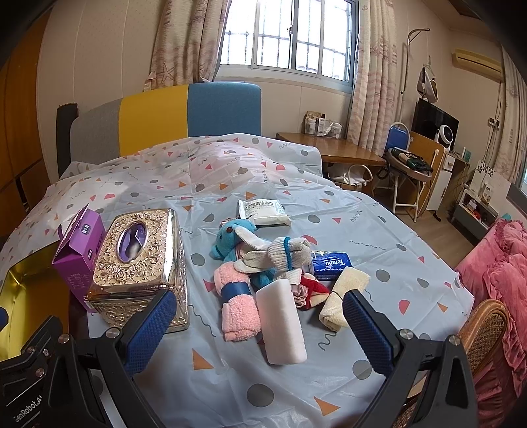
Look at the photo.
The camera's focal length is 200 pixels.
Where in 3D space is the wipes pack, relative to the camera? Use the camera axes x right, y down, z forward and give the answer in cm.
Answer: [1.0, -4.6, 44.5]
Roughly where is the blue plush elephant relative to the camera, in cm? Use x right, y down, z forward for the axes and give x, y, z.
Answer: [-4.4, 1.3, 33.2]
